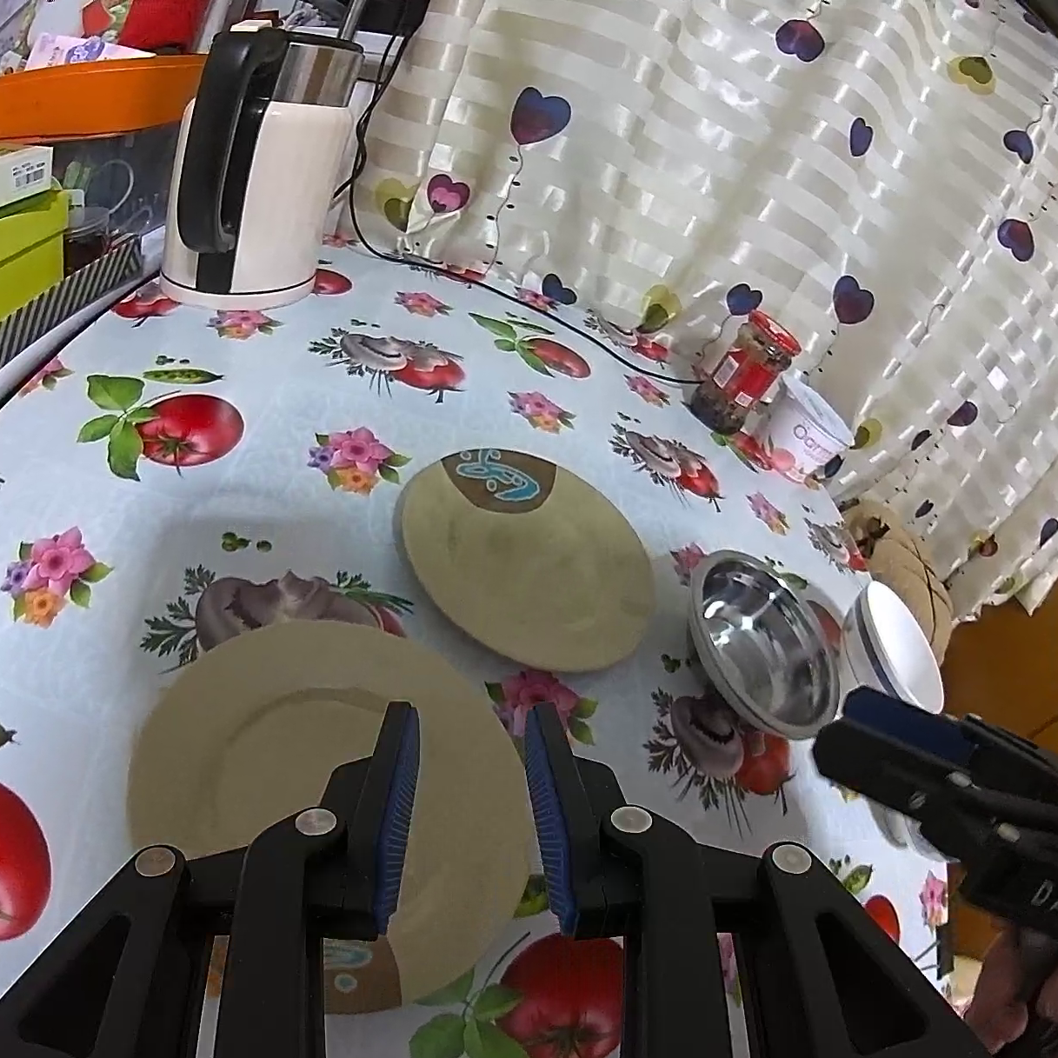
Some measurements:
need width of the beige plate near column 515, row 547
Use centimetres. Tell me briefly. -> Maybe 14.9 centimetres.
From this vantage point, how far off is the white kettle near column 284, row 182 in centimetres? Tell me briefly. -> Close to 29.4 centimetres.
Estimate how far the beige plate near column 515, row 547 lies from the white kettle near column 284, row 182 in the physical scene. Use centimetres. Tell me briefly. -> Best guess: 31.8 centimetres.
